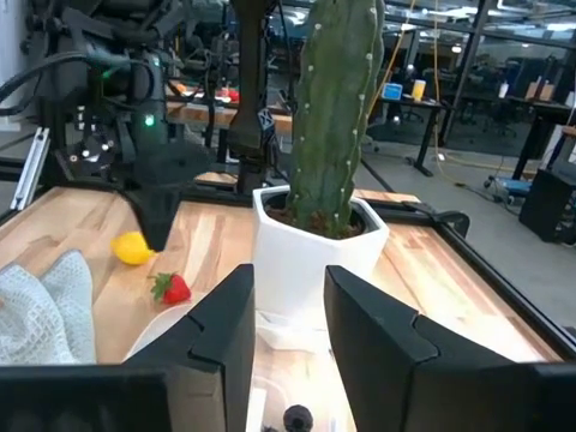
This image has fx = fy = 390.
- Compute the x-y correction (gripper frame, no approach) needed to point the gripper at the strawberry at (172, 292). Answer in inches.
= left by 4.4 / down by 7.1
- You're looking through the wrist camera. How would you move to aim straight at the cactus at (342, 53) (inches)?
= right by 2.2 / up by 2.7
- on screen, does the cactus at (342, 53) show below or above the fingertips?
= above
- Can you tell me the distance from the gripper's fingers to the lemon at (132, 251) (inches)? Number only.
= 16.9
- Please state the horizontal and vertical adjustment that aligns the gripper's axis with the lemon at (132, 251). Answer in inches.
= left by 6.9 / down by 6.4
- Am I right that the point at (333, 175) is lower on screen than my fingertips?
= no
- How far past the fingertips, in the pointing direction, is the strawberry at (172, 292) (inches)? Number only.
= 11.3
